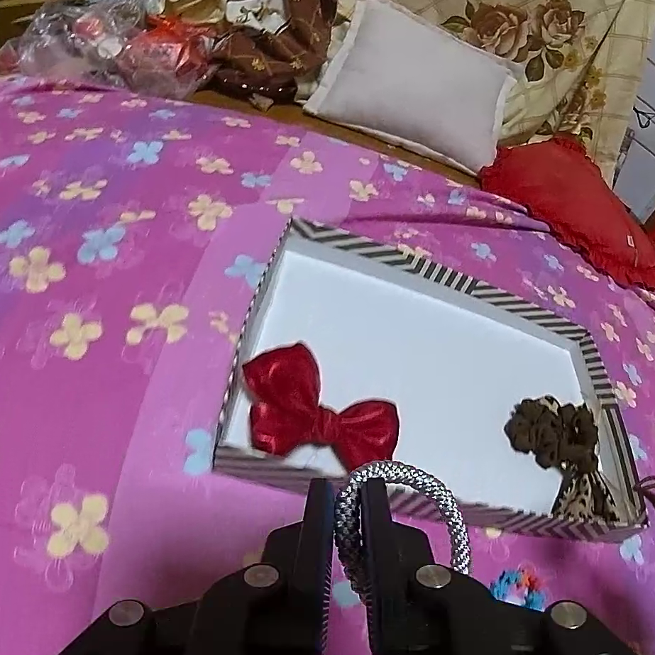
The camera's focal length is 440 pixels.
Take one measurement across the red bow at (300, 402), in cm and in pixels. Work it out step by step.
True span ~ 10.0 cm
Edge pixels: (247, 391), (399, 423)
Span in pixels = sqrt((399 - 247)**2 + (423 - 391)**2) = 155 px
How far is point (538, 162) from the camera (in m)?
0.735
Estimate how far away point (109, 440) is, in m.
0.223
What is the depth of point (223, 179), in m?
0.424
